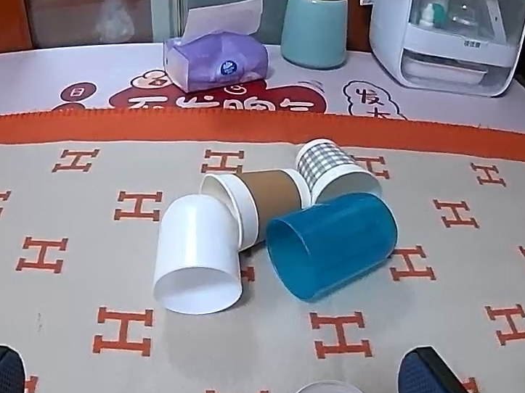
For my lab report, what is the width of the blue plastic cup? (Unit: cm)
around 7.0 cm
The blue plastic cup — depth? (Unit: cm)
around 33.5 cm
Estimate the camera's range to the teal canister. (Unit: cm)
around 65.5 cm
